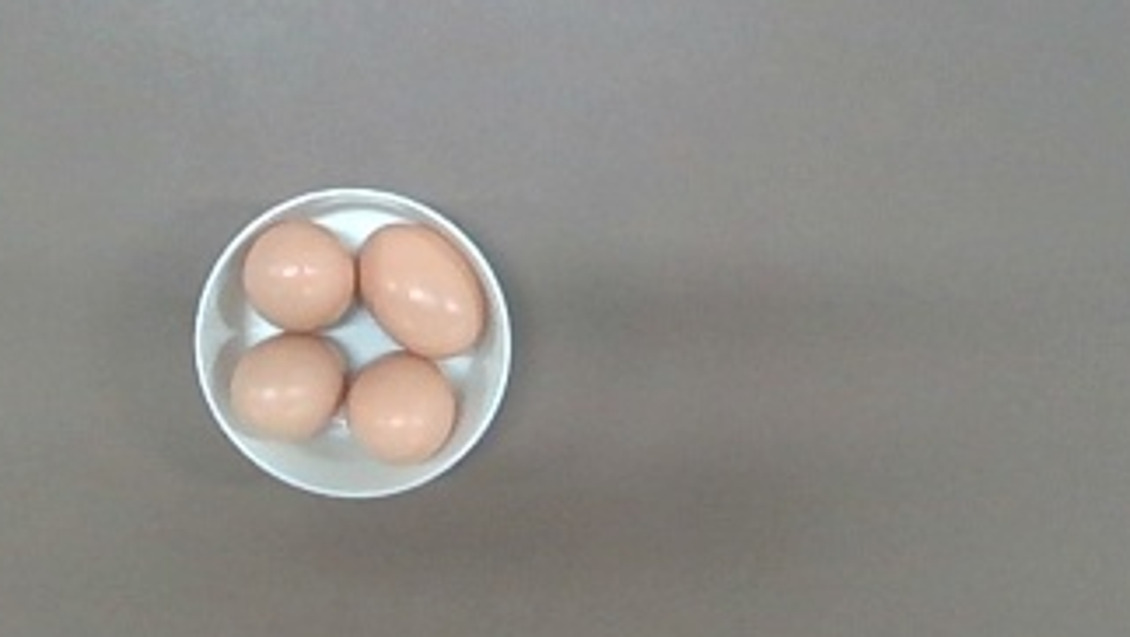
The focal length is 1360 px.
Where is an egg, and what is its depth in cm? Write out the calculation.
Position in the image: (418, 278)
Edges: (369, 238), (473, 342)
Span in pixels = √((473 − 369)² + (342 − 238)²) = 147 px
Actual span ≈ 5.6 cm
Distance from the camera = focal length × actual span ÷ span in pixels = 1360 × 5.6 ÷ 147 = 51.8 cm
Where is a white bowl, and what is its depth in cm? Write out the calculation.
Position in the image: (330, 467)
Edges: (197, 344), (509, 344)
Span in pixels = 509 − 197 = 312 px
Actual span ≈ 11.9 cm
Distance from the camera = focal length × actual span ÷ span in pixels = 1360 × 11.9 ÷ 312 = 51.9 cm
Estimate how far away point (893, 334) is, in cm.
55.7
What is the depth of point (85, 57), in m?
0.54
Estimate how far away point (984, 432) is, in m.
0.56
